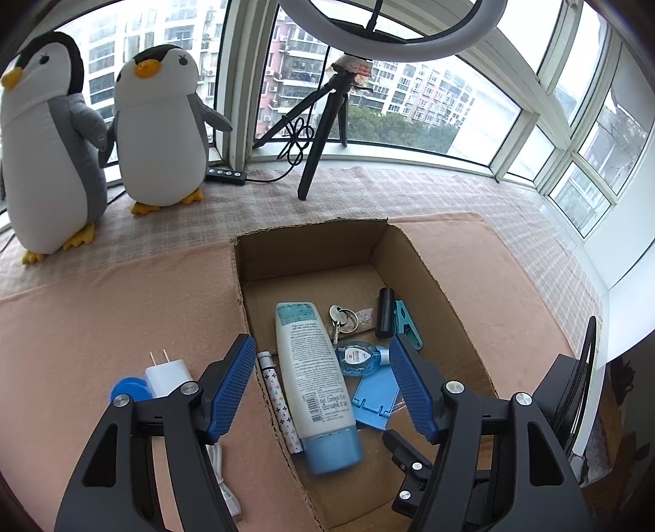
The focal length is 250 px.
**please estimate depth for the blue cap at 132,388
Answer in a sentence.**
From the viewpoint of this photo, the blue cap at 132,388 is 14 cm away.

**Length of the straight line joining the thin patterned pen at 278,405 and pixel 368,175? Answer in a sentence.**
From the thin patterned pen at 278,405 to pixel 368,175 it is 41 cm.

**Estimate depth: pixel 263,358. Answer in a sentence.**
The distance between the camera and pixel 263,358 comes out to 18 cm.

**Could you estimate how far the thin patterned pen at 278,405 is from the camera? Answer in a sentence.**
The camera depth at the thin patterned pen at 278,405 is 16 cm.

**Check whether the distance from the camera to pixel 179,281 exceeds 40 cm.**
Nope.

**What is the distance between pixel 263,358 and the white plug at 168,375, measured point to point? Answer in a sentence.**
The direct distance between pixel 263,358 and the white plug at 168,375 works out to 8 cm.

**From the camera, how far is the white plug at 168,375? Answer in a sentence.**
The distance from the camera to the white plug at 168,375 is 15 cm.

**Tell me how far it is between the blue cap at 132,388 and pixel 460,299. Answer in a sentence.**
Between the blue cap at 132,388 and pixel 460,299, the distance is 38 cm.

